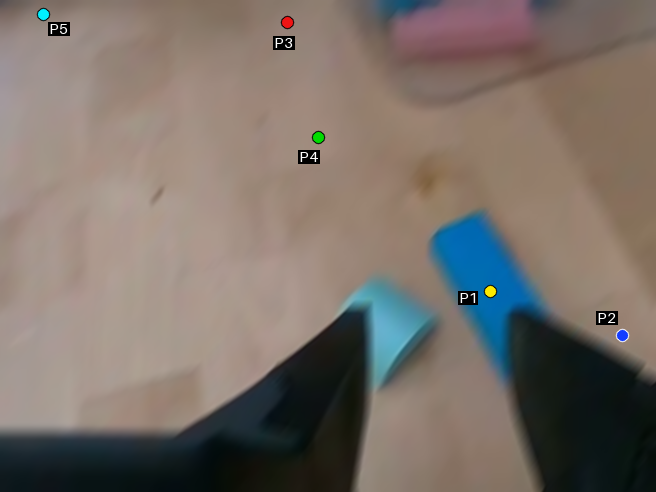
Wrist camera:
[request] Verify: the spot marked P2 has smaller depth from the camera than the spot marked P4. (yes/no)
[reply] yes
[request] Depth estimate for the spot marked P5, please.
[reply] around 0.348 m
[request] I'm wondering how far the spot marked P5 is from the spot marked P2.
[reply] around 0.383 m
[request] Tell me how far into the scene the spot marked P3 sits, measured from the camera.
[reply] around 0.314 m
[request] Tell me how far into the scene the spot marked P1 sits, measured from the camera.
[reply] around 0.194 m
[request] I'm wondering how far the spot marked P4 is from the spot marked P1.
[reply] around 0.122 m
